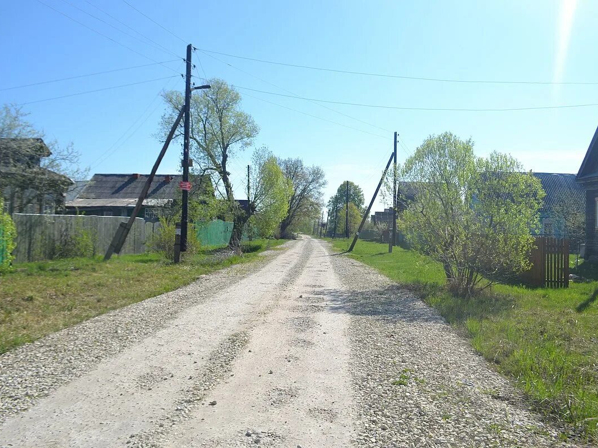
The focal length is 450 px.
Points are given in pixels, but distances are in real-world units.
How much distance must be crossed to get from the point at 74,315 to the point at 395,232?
34.2 metres

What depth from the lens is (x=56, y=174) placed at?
19.1m

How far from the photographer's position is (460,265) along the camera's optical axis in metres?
12.1

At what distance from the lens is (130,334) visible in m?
7.50

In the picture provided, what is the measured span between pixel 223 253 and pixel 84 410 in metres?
22.1

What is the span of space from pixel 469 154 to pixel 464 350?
8.08 m

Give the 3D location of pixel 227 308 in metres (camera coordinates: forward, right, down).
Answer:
(9.84, -1.57, 1.86)

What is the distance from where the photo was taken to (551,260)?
540 inches

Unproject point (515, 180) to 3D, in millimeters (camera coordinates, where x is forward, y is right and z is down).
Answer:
(11498, 5658, -1132)

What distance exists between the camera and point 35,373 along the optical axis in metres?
5.47

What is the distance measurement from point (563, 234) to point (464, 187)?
68.9 ft

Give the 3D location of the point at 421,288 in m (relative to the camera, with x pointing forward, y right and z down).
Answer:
(13.43, 3.72, 1.96)

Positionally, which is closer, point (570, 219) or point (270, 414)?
point (270, 414)

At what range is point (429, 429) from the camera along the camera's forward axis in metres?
4.07

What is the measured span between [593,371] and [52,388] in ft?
21.8

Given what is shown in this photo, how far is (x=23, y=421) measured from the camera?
163 inches

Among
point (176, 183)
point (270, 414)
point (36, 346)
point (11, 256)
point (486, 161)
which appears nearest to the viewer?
point (270, 414)

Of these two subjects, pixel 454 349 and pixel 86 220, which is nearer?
pixel 454 349

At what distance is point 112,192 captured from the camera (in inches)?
1614

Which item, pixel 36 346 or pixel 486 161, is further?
pixel 486 161

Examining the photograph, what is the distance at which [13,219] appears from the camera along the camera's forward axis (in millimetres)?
15943

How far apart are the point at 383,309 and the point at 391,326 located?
1929 millimetres

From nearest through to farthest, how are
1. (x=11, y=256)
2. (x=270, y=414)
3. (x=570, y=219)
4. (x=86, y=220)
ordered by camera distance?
1. (x=270, y=414)
2. (x=11, y=256)
3. (x=86, y=220)
4. (x=570, y=219)
